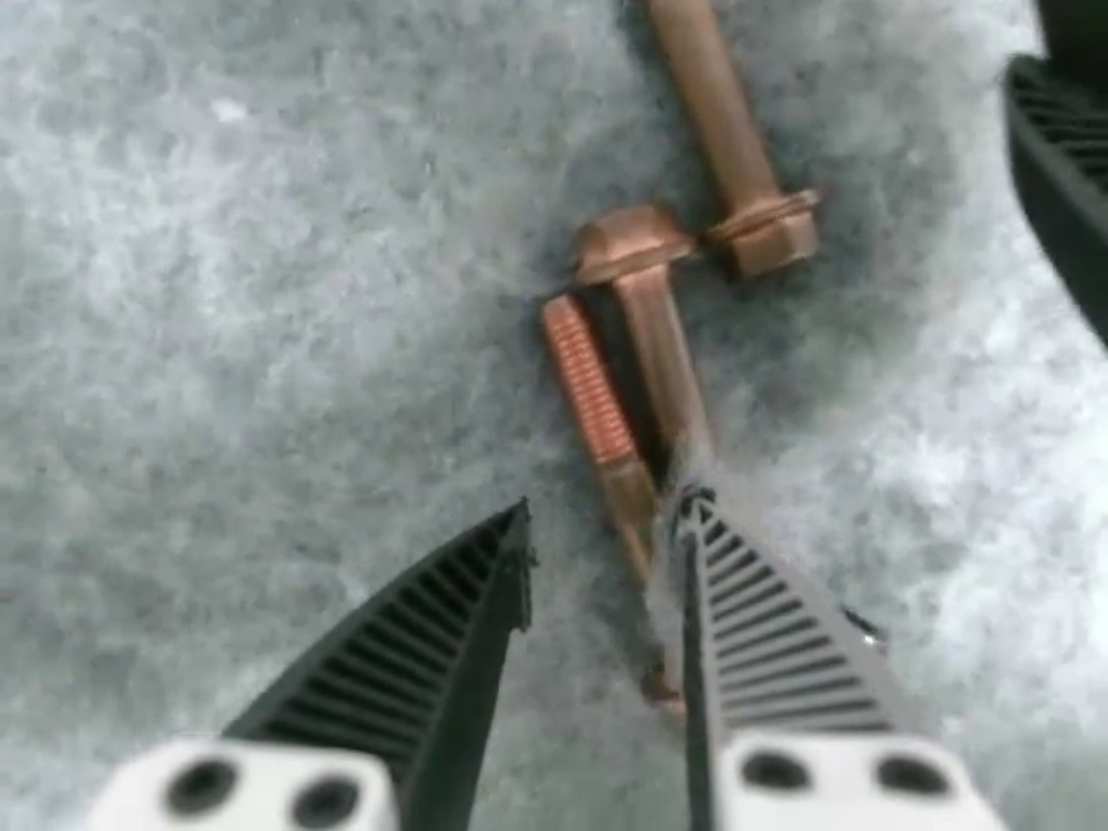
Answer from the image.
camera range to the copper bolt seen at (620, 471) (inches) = 5
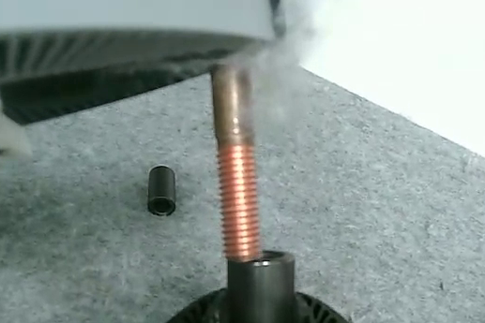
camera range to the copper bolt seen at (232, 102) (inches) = 4
